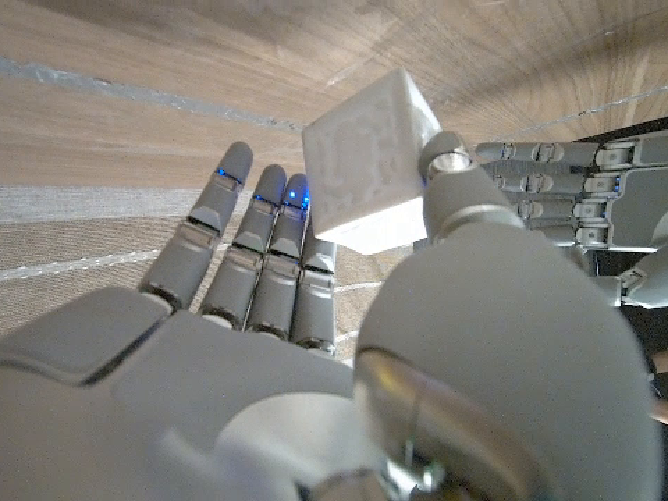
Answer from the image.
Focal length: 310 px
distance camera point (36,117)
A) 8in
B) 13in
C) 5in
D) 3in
A
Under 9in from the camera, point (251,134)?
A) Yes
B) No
B
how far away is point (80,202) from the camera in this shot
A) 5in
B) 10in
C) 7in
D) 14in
D
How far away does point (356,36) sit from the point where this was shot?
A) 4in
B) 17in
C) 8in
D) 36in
C
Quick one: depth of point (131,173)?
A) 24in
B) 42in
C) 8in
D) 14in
D
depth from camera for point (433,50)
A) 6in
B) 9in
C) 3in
B
